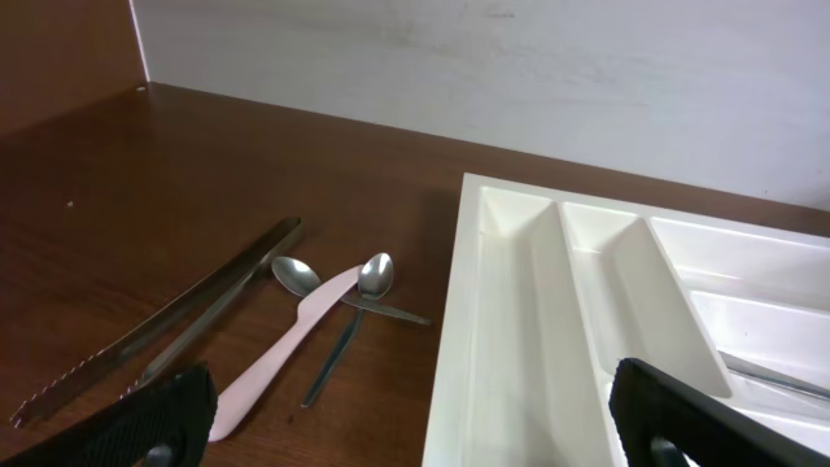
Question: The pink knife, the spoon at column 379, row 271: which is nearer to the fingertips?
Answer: The pink knife

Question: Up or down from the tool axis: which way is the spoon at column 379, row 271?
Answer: Down

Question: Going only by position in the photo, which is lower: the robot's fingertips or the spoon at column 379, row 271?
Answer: The robot's fingertips

